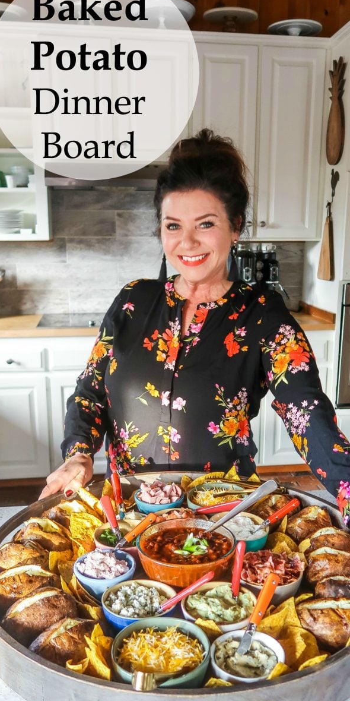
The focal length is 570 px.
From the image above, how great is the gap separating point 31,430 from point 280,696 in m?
2.45

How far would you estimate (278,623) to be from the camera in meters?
0.71

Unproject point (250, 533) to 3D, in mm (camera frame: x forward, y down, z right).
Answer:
(944, 308, 126)

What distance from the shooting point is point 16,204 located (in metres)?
3.13

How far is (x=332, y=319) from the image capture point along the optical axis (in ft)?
9.87

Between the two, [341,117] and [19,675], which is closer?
[19,675]

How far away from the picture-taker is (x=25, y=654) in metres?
0.66

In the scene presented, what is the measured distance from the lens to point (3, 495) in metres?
2.93

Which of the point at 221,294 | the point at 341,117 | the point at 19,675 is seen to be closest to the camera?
the point at 19,675

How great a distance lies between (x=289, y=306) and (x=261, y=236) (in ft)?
2.02

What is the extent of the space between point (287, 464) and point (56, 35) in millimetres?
2515

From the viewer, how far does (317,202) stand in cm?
312

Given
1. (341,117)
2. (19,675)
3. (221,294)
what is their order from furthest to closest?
1. (341,117)
2. (221,294)
3. (19,675)

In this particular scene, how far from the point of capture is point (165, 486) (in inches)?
43.8

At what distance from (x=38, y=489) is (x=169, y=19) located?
2531 mm

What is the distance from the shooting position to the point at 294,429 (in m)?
1.17

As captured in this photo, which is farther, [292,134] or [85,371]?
[292,134]

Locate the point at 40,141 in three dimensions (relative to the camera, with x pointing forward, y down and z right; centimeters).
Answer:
(283, -102, -66)

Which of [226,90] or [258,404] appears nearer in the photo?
[258,404]

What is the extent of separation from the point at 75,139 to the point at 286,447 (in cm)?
199

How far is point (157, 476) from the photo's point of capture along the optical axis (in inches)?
47.0

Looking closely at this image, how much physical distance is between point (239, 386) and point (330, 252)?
188cm

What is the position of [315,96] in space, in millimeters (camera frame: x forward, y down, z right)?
(2999, -1322, 736)
